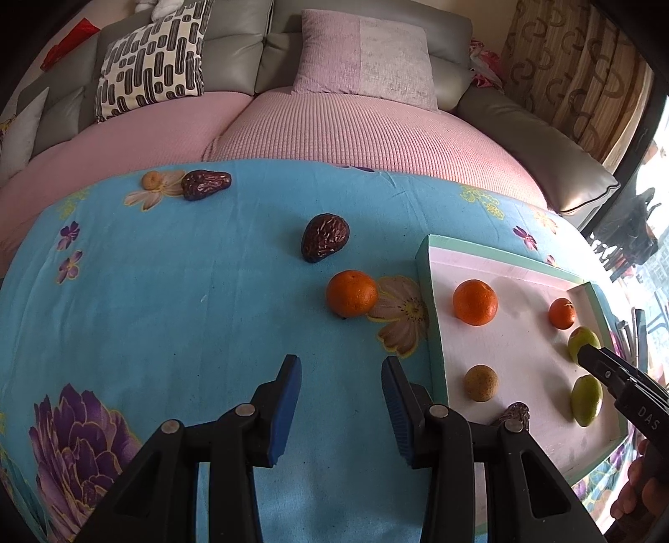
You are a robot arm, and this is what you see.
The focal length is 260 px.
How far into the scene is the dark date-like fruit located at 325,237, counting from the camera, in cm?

around 19.7 cm

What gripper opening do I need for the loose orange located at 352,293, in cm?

around 3.6 cm

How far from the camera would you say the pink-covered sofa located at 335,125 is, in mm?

around 371 mm

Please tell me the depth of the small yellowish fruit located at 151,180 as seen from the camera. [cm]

around 22.2 cm

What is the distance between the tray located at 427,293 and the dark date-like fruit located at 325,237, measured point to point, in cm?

around 9.0 cm

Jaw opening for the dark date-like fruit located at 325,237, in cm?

around 4.3 cm

